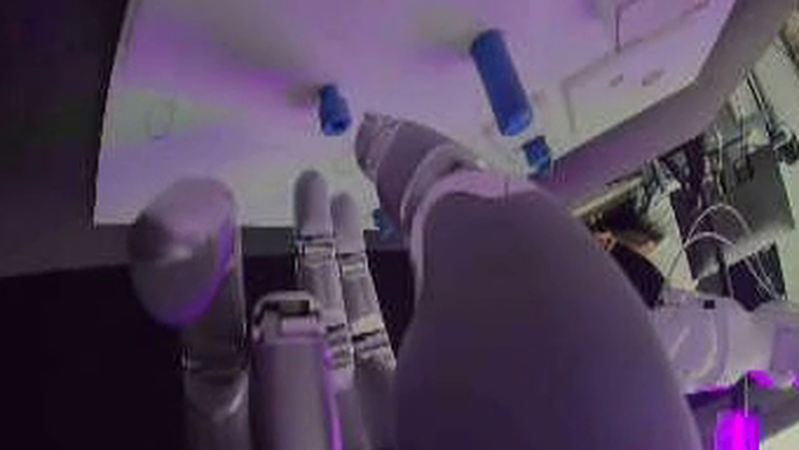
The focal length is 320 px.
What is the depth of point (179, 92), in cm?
8.9
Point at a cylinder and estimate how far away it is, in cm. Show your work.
Location: (511, 111)
Edge pixels: (484, 34), (519, 131)
Apparent span = √((519 − 484)² + (131 − 34)²) = 103 px
True span ≈ 4.0 cm
Distance from the camera = focal length × true span / apparent span = 320 × 4.0 / 103 = 12.4 cm
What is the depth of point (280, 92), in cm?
11.5
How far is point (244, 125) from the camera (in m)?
0.122
